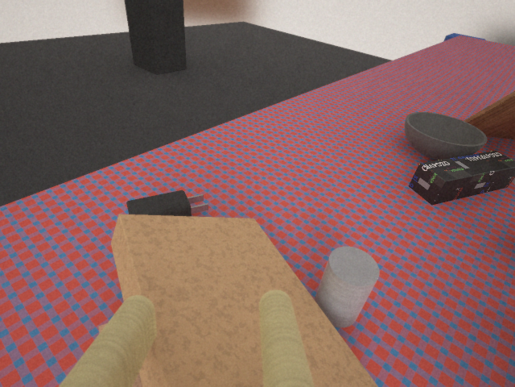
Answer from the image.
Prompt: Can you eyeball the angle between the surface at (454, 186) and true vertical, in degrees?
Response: 0 deg.

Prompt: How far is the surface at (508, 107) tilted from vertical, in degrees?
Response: 43 deg.

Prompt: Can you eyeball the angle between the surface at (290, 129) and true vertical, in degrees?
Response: 90 deg.

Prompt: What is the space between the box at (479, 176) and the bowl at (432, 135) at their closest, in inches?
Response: 0.3 inches.

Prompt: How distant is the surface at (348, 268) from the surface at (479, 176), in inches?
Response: 8.5 inches.

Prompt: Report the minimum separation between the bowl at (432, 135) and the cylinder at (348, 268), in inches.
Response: 9.0 inches.

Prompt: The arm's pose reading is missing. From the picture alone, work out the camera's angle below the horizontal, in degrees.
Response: 38 deg.

